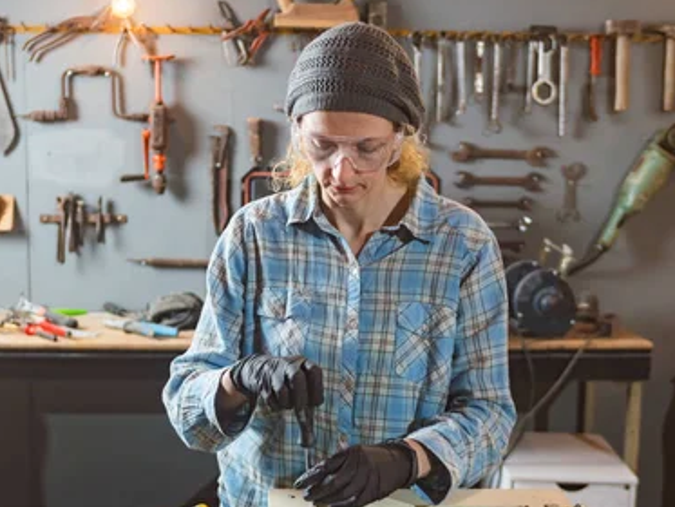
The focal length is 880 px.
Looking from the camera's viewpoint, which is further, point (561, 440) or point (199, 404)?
point (561, 440)

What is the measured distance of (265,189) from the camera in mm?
3130

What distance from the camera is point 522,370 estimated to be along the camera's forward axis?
113 inches

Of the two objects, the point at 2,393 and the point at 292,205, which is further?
the point at 2,393

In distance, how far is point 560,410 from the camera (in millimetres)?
3379

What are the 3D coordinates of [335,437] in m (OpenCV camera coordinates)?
(0.00, 0.32, 1.54)

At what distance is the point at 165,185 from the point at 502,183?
1241 millimetres

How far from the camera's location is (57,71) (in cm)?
321

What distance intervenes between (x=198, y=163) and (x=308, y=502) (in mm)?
2113

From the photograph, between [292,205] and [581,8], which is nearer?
[292,205]

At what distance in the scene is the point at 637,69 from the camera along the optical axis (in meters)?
3.29

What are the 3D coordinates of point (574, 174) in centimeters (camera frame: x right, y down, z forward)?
(87, -29, 329)

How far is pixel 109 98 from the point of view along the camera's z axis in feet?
10.6

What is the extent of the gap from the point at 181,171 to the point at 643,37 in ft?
5.72

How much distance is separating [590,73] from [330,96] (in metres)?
2.10

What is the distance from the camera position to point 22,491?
334 centimetres

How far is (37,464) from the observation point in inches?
131

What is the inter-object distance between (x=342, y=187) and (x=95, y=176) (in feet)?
6.63

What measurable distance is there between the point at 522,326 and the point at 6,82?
6.65 ft

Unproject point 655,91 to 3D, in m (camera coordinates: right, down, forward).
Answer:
(1.16, -0.59, 3.29)

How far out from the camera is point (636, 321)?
3.36 m
